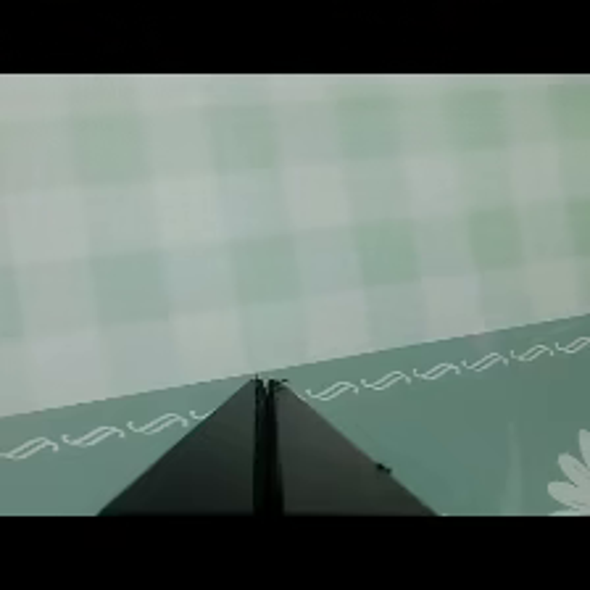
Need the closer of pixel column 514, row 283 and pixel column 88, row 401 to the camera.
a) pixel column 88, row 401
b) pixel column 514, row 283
a)
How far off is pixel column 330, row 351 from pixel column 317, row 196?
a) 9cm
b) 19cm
a)
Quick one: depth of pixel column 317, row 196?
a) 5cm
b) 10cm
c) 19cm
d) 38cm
d)
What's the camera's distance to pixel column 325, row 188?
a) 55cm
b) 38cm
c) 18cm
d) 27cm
b)
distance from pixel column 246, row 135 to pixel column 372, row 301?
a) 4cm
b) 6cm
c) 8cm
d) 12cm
d)
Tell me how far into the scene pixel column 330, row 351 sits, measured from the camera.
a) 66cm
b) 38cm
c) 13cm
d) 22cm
b)
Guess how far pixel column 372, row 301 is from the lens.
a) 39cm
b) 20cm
a)
